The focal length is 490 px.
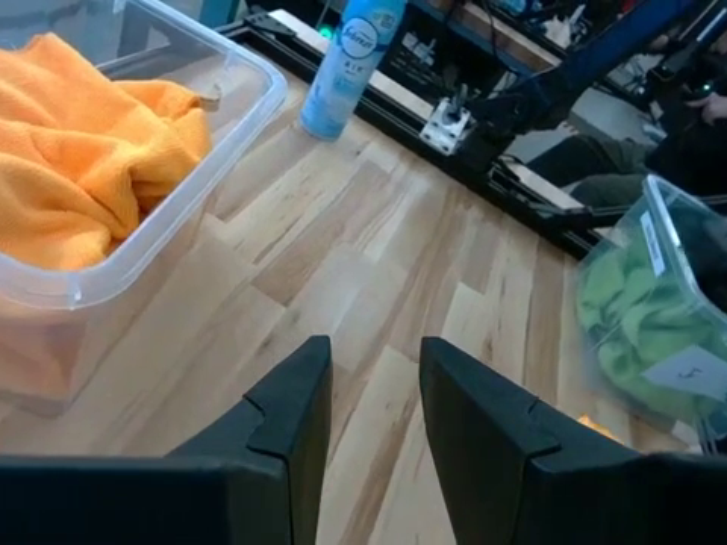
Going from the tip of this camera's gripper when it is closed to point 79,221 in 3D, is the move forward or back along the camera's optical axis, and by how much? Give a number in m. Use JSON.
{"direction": "forward", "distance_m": 0.125}

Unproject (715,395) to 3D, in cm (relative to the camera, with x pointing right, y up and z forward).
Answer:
(33.3, -11.7, 47.8)

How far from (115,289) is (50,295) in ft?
0.075

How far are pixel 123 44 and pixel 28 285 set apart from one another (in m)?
0.267

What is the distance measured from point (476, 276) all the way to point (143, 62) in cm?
39.4

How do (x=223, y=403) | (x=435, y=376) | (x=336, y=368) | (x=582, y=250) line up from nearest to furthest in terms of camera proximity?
1. (x=435, y=376)
2. (x=223, y=403)
3. (x=336, y=368)
4. (x=582, y=250)

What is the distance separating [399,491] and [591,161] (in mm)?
1782

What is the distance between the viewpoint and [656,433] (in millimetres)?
523

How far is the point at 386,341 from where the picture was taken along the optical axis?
436 millimetres

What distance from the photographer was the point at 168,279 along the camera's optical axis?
371 mm

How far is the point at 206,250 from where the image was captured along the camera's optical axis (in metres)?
0.408

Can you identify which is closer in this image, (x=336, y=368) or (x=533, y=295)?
(x=336, y=368)

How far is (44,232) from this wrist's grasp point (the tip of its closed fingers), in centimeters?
19.3

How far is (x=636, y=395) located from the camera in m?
0.512

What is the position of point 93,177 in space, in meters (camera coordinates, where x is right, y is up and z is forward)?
(-0.141, 0.049, 0.247)

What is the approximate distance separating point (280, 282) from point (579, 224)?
0.462 metres

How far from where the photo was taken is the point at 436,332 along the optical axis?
0.473 m

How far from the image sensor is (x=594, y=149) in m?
1.819

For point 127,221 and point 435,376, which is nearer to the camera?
point 435,376

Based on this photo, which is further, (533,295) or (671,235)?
(533,295)

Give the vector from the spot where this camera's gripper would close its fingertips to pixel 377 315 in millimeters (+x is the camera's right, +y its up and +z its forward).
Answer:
(8, -20, 343)

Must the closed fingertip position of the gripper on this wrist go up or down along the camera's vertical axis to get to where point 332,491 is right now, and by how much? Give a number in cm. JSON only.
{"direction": "down", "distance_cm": 12.5}

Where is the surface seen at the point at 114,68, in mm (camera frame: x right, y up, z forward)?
(-186, 152, 354)

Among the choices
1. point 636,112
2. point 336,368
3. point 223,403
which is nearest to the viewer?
point 223,403

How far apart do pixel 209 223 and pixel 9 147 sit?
20.7cm

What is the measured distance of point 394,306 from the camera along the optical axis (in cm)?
47.0

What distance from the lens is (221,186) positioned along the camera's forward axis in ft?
1.512
